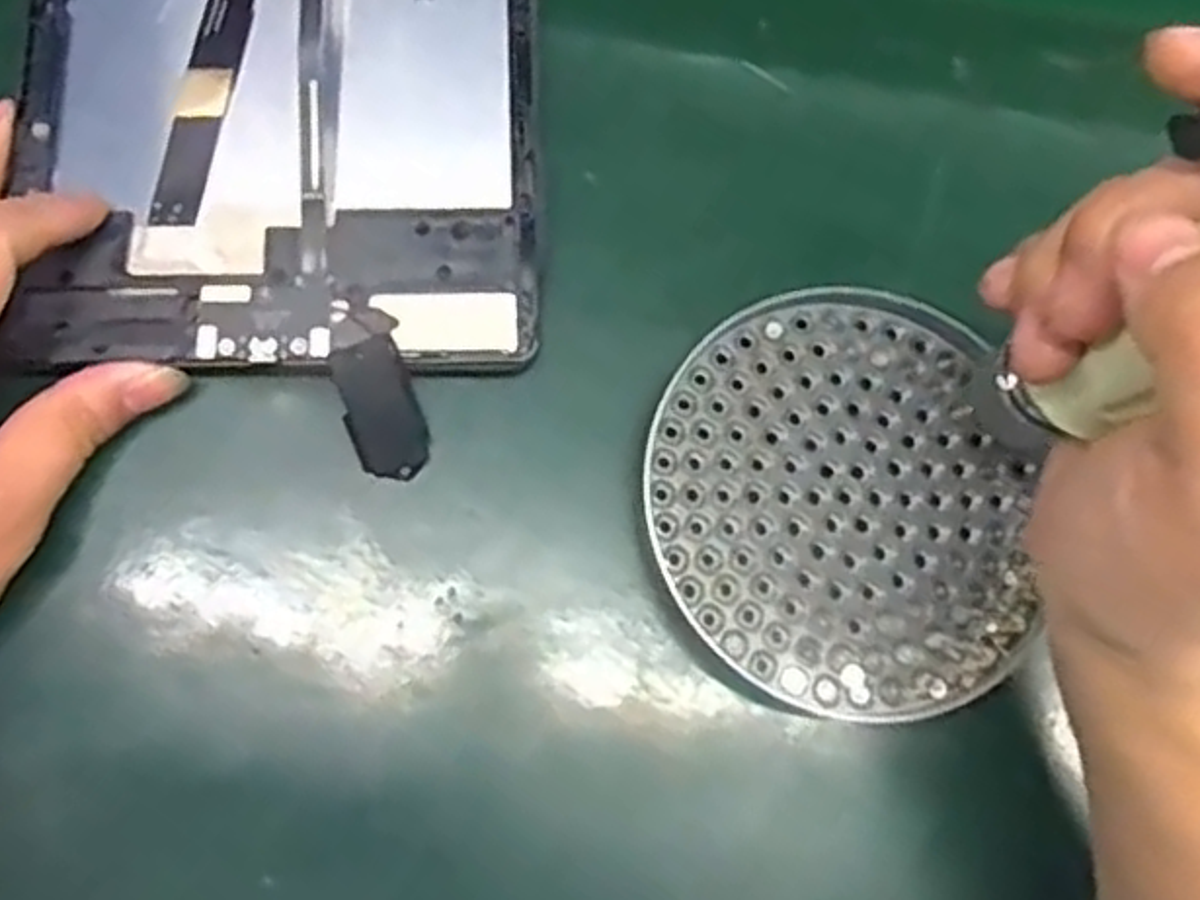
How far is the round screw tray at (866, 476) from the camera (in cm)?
32.1
